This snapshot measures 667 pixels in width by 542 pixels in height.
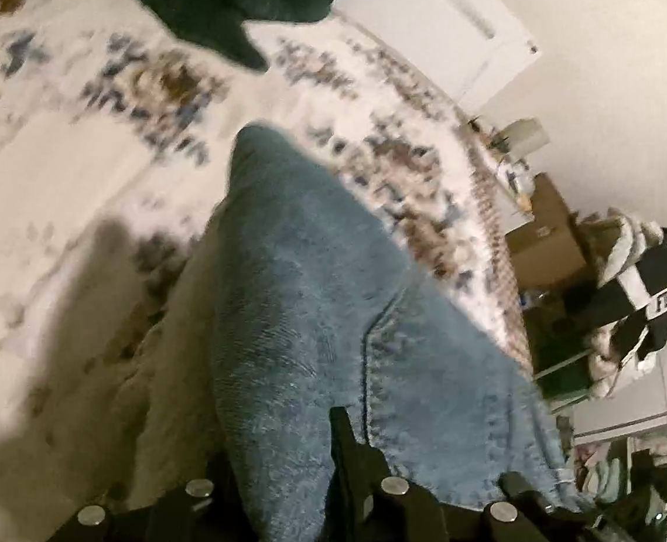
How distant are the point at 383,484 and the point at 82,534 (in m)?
0.070

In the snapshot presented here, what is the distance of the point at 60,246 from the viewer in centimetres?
19.8

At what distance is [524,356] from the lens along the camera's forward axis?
60.4 centimetres

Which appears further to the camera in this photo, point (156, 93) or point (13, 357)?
point (156, 93)

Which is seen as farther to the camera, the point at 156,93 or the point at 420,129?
the point at 420,129

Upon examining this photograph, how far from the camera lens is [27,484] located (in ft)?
0.402

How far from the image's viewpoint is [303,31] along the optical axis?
2.123 ft

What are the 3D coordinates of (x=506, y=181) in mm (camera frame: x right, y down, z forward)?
(672, -360, 1259)

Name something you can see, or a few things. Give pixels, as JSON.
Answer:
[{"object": "white door", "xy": [441, 25]}]

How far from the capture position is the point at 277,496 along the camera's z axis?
0.068m

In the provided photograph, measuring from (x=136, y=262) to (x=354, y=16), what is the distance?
1102 mm

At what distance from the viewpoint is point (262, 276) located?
0.107 metres

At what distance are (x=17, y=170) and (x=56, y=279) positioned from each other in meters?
0.105

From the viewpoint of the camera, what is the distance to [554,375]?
1.667 metres

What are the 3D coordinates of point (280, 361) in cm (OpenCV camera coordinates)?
(-1.4, 2.3, 9.1)

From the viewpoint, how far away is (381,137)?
591 millimetres

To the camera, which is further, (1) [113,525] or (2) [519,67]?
(2) [519,67]

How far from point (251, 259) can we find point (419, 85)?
108.8cm
